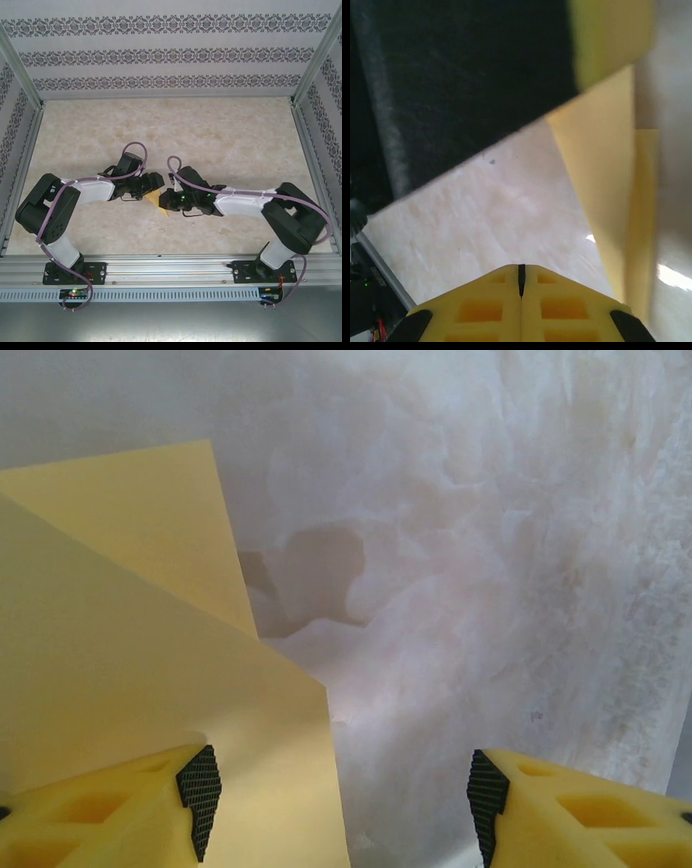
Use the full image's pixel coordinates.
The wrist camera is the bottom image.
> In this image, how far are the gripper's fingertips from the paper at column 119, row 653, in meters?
Approximately 0.052 m.
